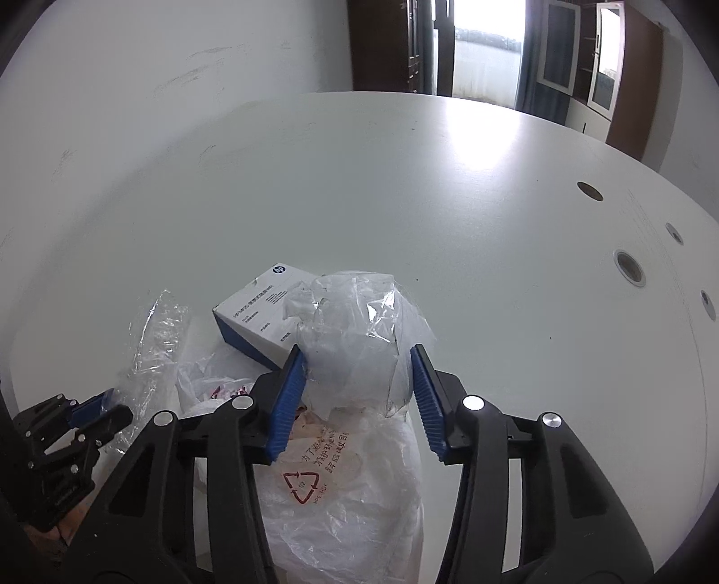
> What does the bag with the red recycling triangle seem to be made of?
Thin translucent plastic
> Of point (273,128) and point (441,224), is the latter farther from the camera? Write 1 for yes and 0 for no.
0
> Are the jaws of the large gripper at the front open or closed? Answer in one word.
Open
> Compare point (144,321) with point (447,175): which one is closer to the camera?
Point (144,321)
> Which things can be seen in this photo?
A white tabletop, an HP box, clear and white plastic bags, a black gripper with blue pads, a second gripper at the left, and cabinets by a bright window or doorway.
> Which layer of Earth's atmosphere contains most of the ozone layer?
Most of the ozone layer is found in the stratosphere.
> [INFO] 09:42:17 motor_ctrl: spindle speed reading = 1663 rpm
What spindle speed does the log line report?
The log line reports a spindle speed of 1663 rpm.
> In this picture, how far from the camera is the broad white matte round table at (360,202)?
32.8 centimeters
